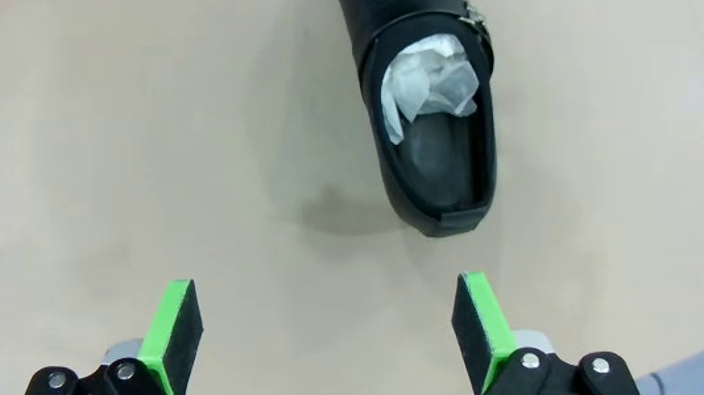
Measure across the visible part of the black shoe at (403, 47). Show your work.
True size ~ 7.8 cm
Opposite edges: (355, 60), (484, 28)
Apparent size = sqrt((484 - 355)**2 + (60 - 28)**2) = 133 px
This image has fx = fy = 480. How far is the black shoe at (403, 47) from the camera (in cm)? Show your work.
Distance = focal length * true size / apparent size = 480 * 7.8 / 133 = 28.2 cm
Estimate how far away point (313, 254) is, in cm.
34.9
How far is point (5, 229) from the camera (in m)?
0.369
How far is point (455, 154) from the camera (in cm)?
29.6
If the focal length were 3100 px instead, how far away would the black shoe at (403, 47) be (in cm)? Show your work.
Distance = focal length * true size / apparent size = 3100 * 7.8 / 133 = 181.8 cm
